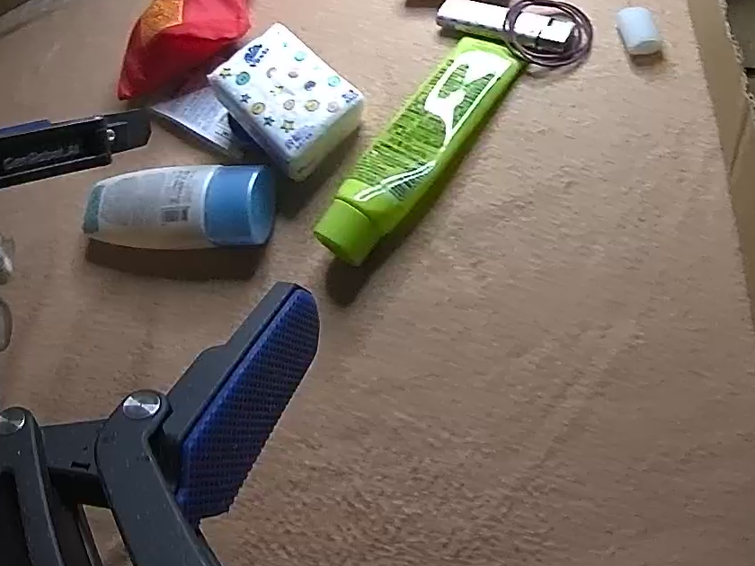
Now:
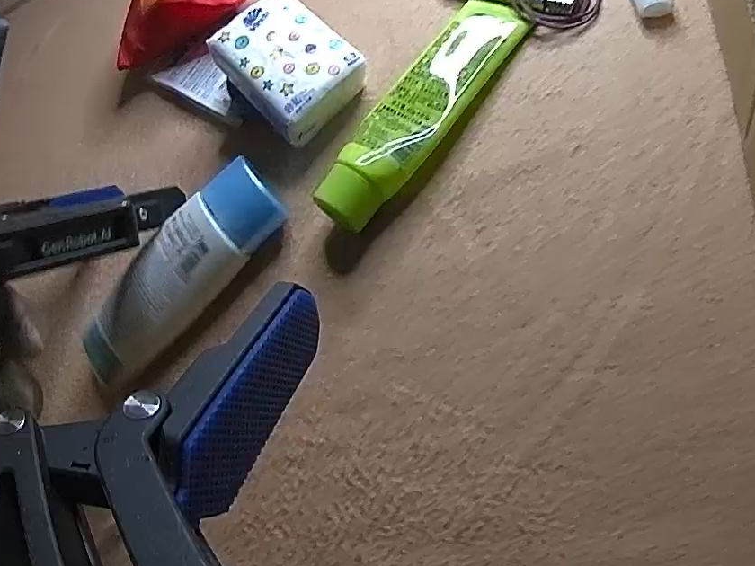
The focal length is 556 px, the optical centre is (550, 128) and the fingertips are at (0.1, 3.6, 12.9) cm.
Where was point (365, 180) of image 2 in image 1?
[364, 215]
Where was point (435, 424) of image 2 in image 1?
[434, 449]
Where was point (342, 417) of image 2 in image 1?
[344, 442]
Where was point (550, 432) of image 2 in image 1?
[544, 456]
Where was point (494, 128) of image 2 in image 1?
[488, 165]
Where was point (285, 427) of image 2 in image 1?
[287, 449]
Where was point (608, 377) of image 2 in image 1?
[600, 404]
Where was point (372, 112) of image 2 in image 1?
[370, 149]
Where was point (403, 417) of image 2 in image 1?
[402, 442]
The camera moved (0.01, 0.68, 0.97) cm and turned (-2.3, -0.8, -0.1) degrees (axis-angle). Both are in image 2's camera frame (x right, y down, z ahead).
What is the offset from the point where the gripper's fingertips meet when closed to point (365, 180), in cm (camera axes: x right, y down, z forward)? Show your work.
Match in image 1: (364, 215)
Lens distortion: too large to triangulate
Depth by eye: about 23.1 cm
Right of the camera: about -8.0 cm
Down from the camera: about 2.3 cm
From the fingertips = (right, down, depth) - fingertips = (-8.0, 2.3, 23.1) - (0.1, 3.6, 12.9) = (-8.1, -1.3, 10.2) cm
Is that point where the fingertips would close? no
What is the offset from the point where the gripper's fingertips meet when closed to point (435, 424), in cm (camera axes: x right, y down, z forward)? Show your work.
Match in image 1: (434, 449)
Lens distortion: too large to triangulate
Depth by eye: about 19.6 cm
Right of the camera: about -4.6 cm
Down from the camera: about 11.8 cm
From the fingertips = (right, down, depth) - fingertips = (-4.6, 11.8, 19.6) - (0.1, 3.6, 12.9) = (-4.7, 8.2, 6.7) cm
Is that point where the fingertips would close? no
